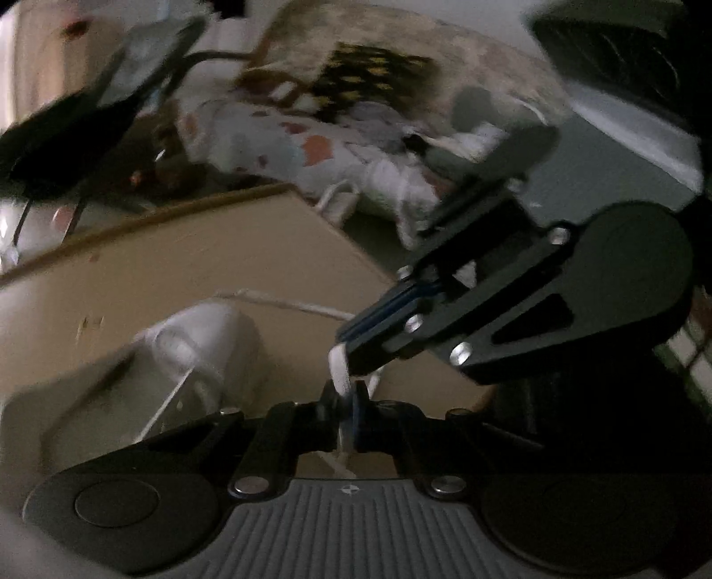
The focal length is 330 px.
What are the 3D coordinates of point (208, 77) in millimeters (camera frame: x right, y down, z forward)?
(-764, -1203, 1342)

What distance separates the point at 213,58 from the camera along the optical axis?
1.01 metres

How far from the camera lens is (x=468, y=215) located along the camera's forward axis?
143mm

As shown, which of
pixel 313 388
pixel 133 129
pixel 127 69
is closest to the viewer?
pixel 313 388

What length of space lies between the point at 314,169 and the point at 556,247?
811 mm

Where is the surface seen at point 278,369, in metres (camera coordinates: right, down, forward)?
(-0.060, 0.050, 0.259)

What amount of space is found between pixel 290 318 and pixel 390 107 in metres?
0.98

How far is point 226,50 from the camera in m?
1.38

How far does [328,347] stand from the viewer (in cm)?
28.8

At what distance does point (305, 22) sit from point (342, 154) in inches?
34.93

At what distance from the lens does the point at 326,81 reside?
1026 millimetres

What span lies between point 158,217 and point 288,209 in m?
0.17

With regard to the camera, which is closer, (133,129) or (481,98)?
(481,98)

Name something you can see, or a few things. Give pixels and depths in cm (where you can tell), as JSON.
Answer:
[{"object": "patterned quilt", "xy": [285, 143], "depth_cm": 83.4}, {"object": "tan table", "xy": [187, 267], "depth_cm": 31.3}, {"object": "dark cushion", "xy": [370, 80], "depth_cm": 97.9}, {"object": "white lace", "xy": [339, 370]}]

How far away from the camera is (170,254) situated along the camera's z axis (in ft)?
1.05

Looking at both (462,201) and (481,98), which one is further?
(481,98)

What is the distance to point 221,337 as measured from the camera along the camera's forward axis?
0.20 metres

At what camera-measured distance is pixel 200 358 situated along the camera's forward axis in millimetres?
181
